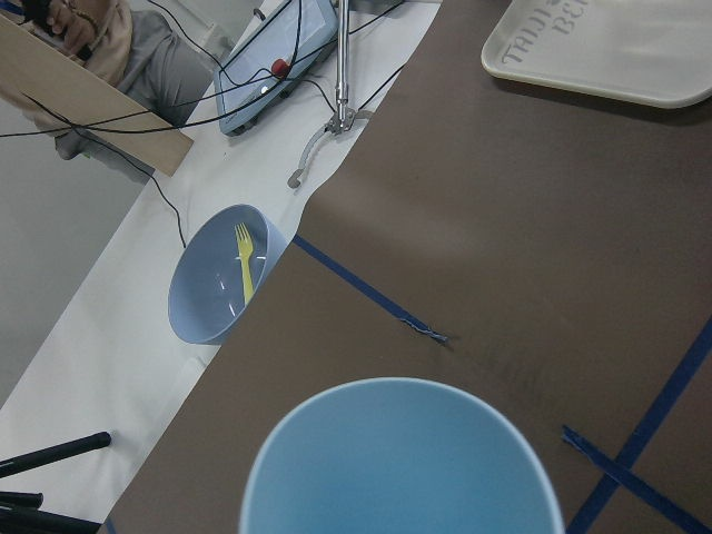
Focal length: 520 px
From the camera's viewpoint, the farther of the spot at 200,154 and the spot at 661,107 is the spot at 200,154.
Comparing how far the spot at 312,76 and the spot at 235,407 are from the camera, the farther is the spot at 312,76.
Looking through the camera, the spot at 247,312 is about 59.4 centimeters away.
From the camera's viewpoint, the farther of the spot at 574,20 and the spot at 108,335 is the spot at 108,335.
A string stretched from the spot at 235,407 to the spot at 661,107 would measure 47.3 centimeters.
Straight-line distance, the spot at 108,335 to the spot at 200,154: 39.5 centimeters.
